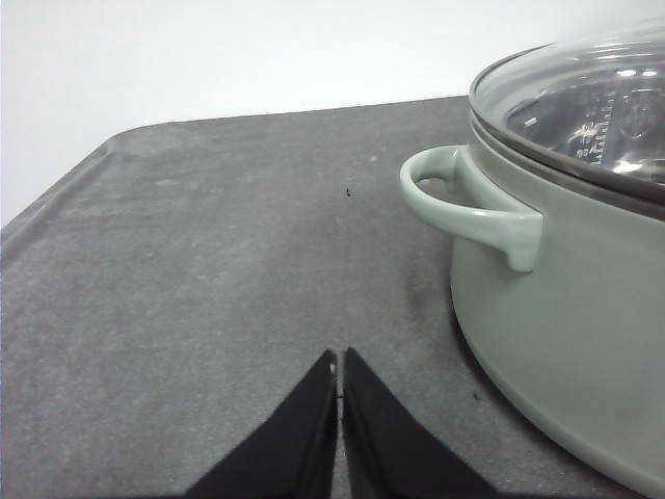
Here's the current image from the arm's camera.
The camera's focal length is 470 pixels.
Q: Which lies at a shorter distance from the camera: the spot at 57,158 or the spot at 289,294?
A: The spot at 289,294
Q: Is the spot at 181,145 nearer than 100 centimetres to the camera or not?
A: Yes
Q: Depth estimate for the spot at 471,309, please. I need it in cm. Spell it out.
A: Twenty-four centimetres
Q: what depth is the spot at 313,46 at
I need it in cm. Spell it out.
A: Sixty-eight centimetres
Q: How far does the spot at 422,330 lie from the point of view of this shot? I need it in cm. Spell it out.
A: Thirty centimetres
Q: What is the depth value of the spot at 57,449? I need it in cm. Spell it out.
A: Twenty-five centimetres
